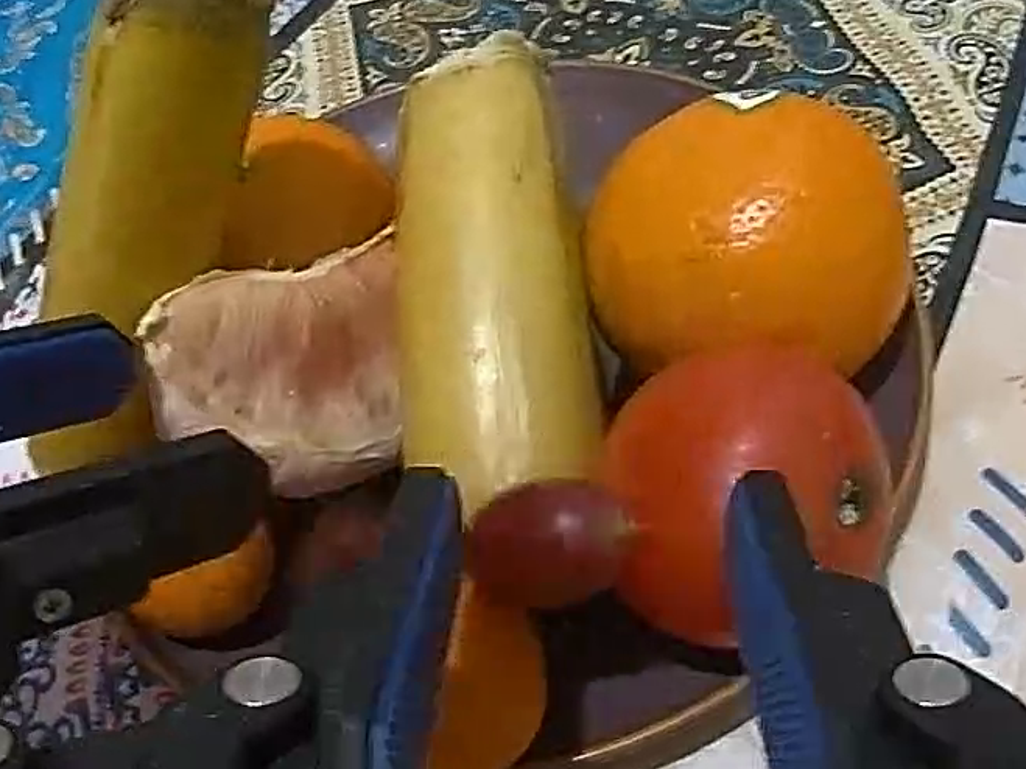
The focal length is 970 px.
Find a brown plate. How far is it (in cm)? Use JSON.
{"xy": [634, 695], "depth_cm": 15.0}
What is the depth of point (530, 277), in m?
0.173
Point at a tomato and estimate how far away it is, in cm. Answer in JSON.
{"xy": [721, 414], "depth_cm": 14.2}
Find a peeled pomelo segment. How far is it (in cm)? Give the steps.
Position in the image: (271, 357)
Edge pixels: (259, 270), (313, 494)
Size in the image = √((313 - 259)² + (494 - 270)²) = 230 px
Actual size ≈ 4.5 cm
Depth = focal length · actual size / size in the image = 970 · 4.5 / 230 = 19.0 cm
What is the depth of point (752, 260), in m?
0.168
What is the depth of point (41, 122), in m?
0.307
